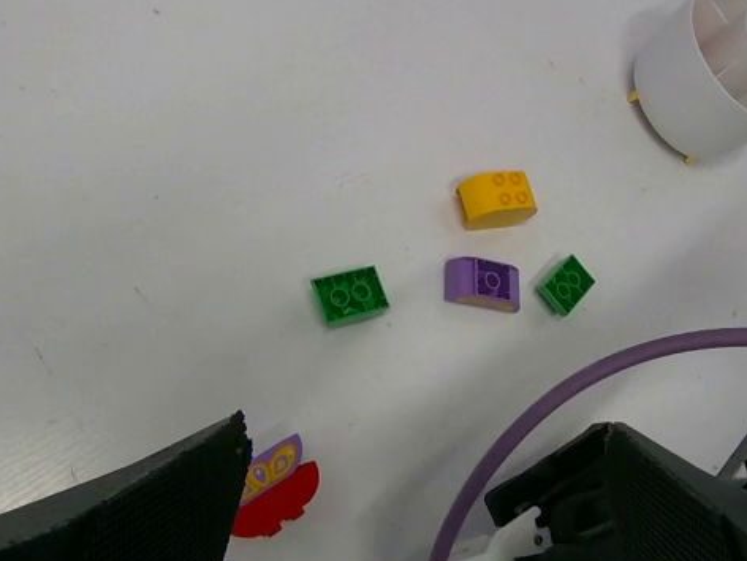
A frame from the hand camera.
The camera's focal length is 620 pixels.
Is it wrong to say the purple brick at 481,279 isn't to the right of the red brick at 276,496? yes
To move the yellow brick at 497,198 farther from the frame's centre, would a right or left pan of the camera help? left
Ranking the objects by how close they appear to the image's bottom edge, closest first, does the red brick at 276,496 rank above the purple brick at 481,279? yes
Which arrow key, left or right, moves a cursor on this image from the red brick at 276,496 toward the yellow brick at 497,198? right
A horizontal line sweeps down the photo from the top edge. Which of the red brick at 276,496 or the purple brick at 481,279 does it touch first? the purple brick
